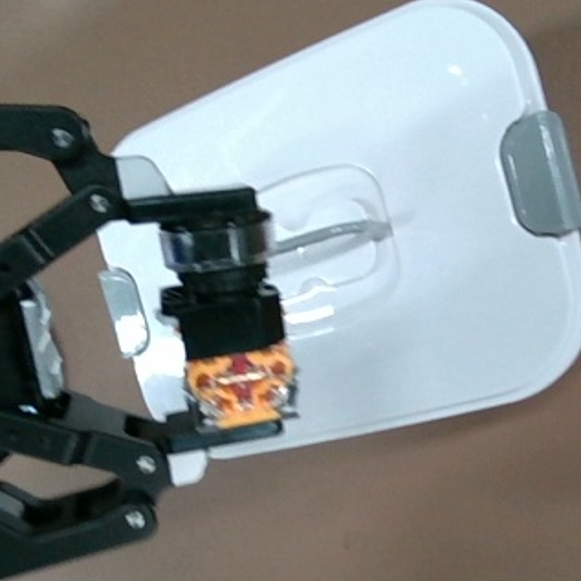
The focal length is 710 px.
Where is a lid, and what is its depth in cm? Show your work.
Pixel: (426, 279)
Edges: (306, 49), (428, 418)
Size in the image = sqrt((428 - 306)^2 + (418 - 49)^2) = 389 px
True size: about 23.7 cm
Depth = focal length * true size / size in the image = 710 * 23.7 / 389 = 43.3 cm
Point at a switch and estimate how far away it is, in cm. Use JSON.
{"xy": [239, 374], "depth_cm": 22.3}
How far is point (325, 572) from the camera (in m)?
0.669
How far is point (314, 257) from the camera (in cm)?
44.9
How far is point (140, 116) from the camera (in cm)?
67.5
